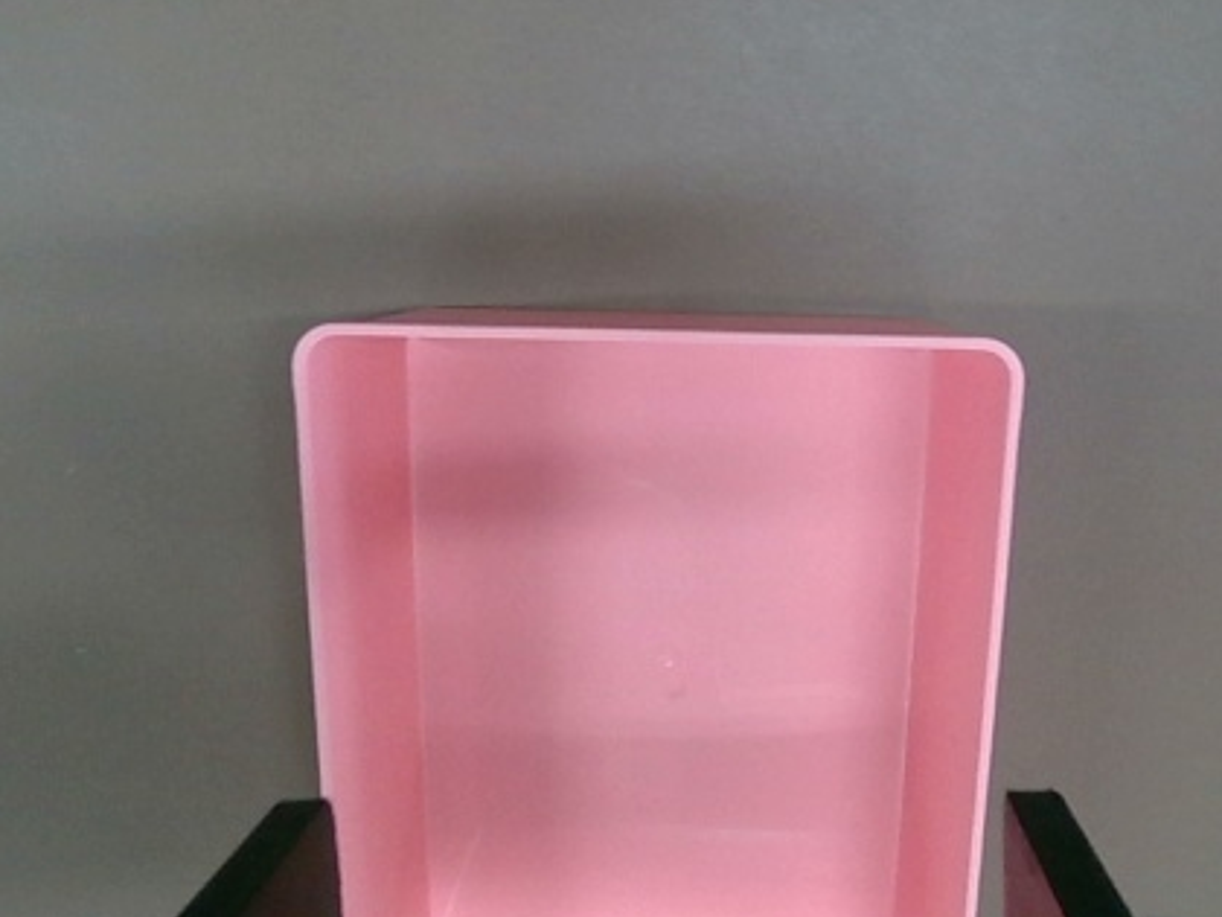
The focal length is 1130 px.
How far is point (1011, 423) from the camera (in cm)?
37.8
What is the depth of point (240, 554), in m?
0.483
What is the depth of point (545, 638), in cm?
49.6
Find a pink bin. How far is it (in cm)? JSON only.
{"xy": [659, 574], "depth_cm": 49.0}
